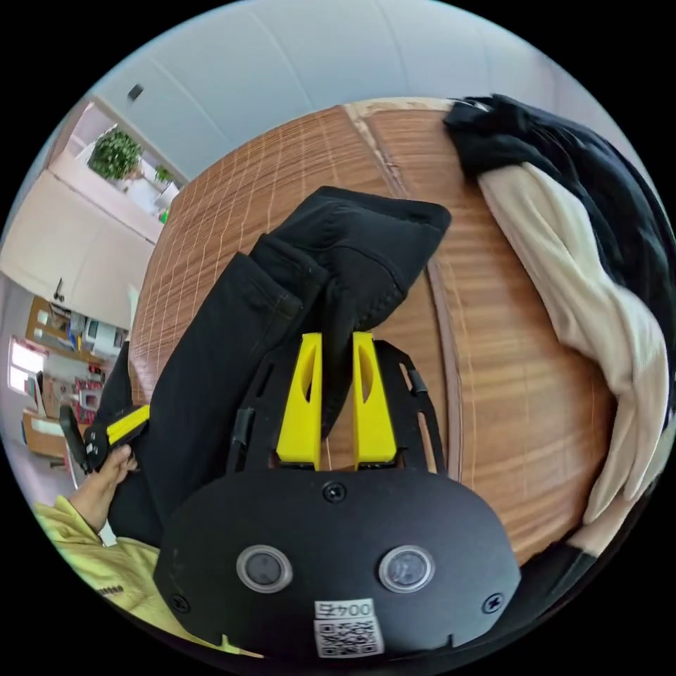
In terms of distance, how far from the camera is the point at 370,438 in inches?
2.57

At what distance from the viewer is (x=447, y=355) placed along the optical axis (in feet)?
0.62

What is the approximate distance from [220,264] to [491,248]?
46.5 centimetres

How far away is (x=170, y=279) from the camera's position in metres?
0.40

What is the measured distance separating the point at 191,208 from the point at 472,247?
84.9cm

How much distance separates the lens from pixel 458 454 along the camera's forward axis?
165 mm

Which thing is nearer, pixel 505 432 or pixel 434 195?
pixel 505 432

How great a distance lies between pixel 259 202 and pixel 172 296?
0.31 m

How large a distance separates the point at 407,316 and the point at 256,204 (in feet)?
1.33

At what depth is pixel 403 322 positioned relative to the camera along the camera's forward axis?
0.697 ft

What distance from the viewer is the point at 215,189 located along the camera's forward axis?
0.46 meters

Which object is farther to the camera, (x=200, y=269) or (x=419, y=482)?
(x=200, y=269)

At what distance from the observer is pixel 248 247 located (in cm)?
31.4

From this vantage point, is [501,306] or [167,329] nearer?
[501,306]

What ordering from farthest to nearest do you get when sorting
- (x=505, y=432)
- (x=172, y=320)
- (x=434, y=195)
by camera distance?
(x=172, y=320), (x=434, y=195), (x=505, y=432)

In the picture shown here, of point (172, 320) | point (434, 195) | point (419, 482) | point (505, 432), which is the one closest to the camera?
point (419, 482)

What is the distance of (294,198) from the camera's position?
0.31 meters

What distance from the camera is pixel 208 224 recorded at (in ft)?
1.32

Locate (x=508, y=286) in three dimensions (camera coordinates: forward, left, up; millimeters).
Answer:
(183, -206, 70)

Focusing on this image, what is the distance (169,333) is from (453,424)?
548 mm

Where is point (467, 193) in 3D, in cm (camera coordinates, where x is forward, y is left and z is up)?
(22.0, -20.5, 24.1)

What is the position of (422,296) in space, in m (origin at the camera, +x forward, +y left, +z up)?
(0.211, -0.095, 0.055)

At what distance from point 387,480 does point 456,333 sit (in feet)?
0.63
